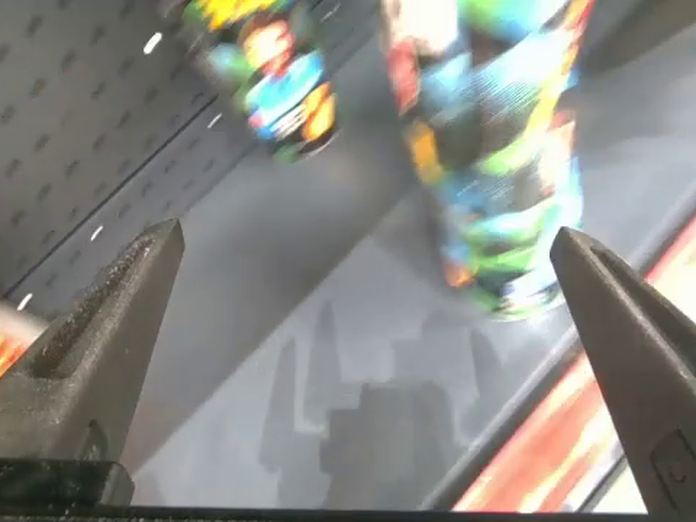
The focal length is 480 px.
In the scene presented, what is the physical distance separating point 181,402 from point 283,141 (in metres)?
0.201

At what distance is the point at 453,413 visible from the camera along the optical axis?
0.816 feet

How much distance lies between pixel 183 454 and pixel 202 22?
26.6 centimetres

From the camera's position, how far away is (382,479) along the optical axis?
0.242 metres

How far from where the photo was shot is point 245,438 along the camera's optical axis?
0.908 ft

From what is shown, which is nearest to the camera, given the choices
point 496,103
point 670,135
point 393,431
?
point 496,103

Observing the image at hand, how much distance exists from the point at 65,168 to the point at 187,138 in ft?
0.297

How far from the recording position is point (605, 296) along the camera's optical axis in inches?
4.05

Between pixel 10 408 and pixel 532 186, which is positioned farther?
pixel 532 186

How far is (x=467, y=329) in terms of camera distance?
270 mm

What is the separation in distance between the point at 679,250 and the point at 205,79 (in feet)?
1.072

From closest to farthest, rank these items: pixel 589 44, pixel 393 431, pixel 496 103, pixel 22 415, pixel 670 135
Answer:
pixel 22 415 < pixel 496 103 < pixel 393 431 < pixel 670 135 < pixel 589 44

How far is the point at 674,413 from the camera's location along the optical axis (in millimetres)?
82

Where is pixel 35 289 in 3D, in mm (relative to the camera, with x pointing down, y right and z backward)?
(21, -235, -345)

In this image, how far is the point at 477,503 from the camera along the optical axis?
0.222 metres

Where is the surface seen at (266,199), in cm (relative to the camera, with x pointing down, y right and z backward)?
(-4.9, -6.5, -37.5)

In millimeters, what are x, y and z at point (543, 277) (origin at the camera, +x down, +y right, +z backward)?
(8, 93, -230)

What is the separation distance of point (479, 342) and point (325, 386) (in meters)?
0.091

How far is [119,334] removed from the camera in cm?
8.7

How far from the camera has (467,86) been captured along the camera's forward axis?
5.65 inches

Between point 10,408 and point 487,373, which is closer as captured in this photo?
point 10,408

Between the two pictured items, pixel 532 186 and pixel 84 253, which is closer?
pixel 532 186
